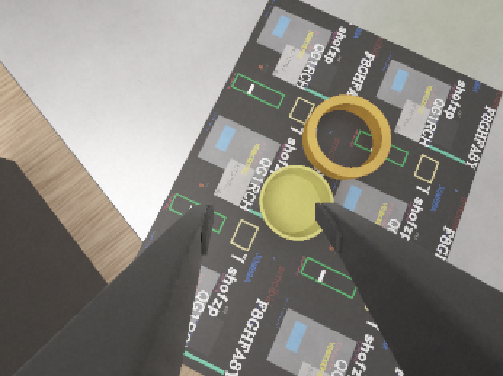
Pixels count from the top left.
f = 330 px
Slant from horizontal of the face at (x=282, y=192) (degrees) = 0
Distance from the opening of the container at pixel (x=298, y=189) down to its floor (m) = 0.028
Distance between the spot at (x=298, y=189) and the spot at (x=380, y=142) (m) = 0.107
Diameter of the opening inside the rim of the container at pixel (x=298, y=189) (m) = 0.073
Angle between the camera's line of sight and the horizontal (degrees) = 82
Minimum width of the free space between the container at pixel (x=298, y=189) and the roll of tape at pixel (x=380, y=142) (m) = 0.012
